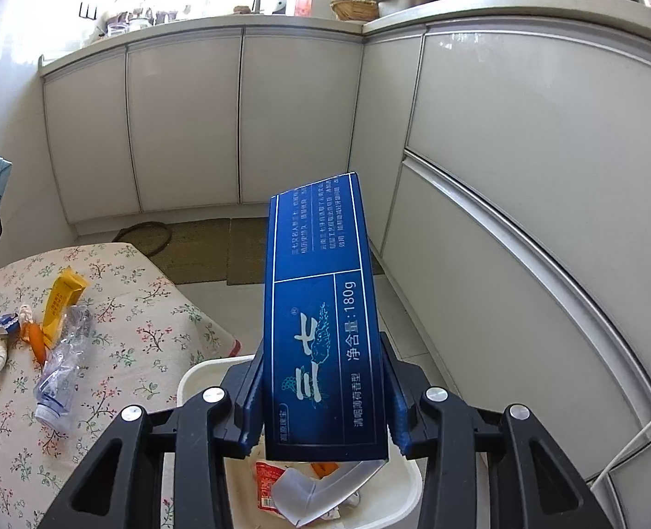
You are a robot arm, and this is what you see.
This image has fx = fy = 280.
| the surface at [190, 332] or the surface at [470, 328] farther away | The surface at [470, 328]. |
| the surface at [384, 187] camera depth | 75.8 cm. |
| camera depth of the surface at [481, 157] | 39.4 cm. |
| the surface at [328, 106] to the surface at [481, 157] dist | 65.0 cm. |
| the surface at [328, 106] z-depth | 87.0 cm. |
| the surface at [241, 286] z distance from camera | 79.5 cm. |
